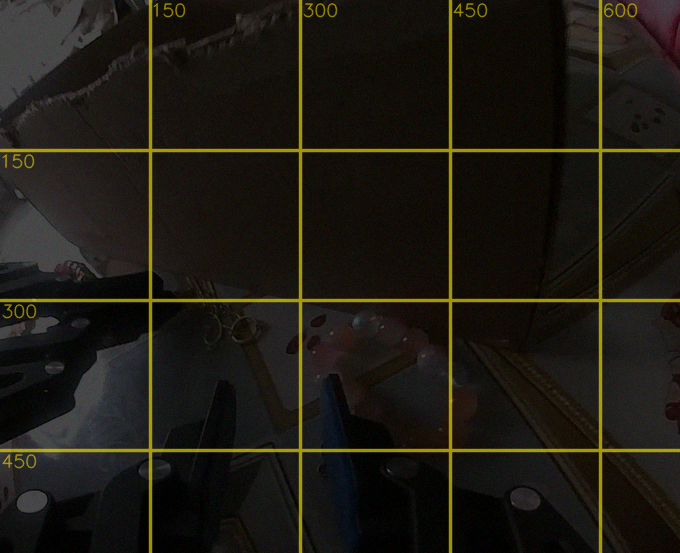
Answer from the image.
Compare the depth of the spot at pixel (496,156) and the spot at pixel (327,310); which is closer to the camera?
The spot at pixel (496,156).
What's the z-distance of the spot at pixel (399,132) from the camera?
Approx. 3.2 inches.
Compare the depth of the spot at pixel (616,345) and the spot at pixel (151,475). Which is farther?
The spot at pixel (616,345).
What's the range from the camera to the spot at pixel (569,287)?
Approx. 5.9 inches.
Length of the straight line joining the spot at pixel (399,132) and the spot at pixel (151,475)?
Approx. 3.5 inches.
